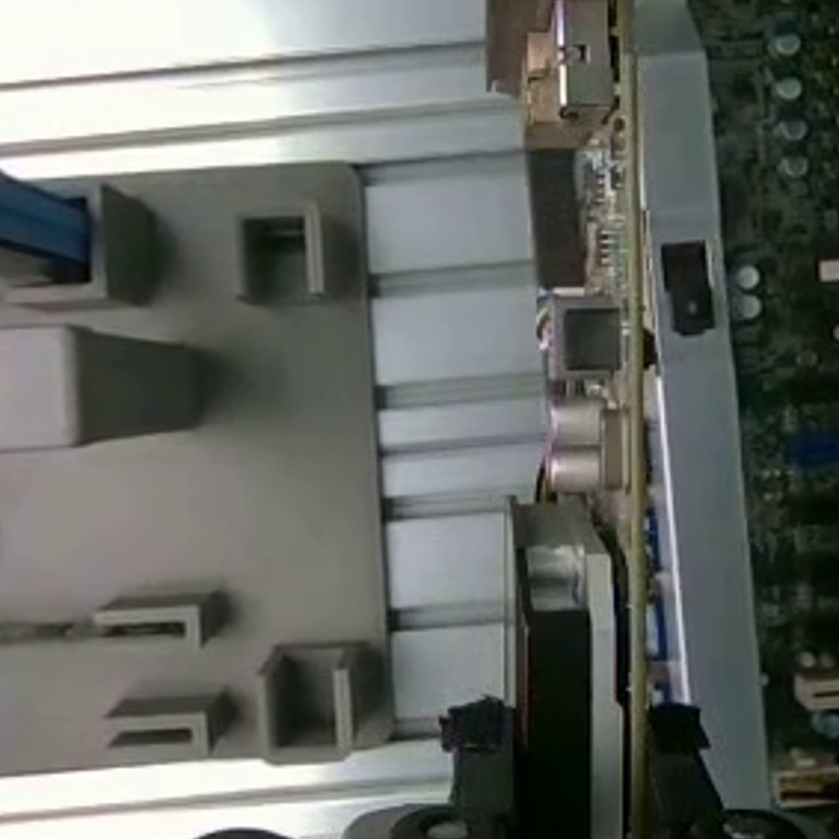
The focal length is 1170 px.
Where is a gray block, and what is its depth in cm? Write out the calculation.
Position in the image: (42, 389)
Opposite edges: (80, 327), (80, 446)
Size in pixels = 446 - 327 = 119 px
True size ≈ 2.8 cm
Distance = focal length · true size / size in pixels = 1170 · 2.8 / 119 = 27.5 cm
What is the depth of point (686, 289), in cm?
24.8
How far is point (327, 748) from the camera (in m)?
0.38
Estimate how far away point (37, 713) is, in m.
0.41
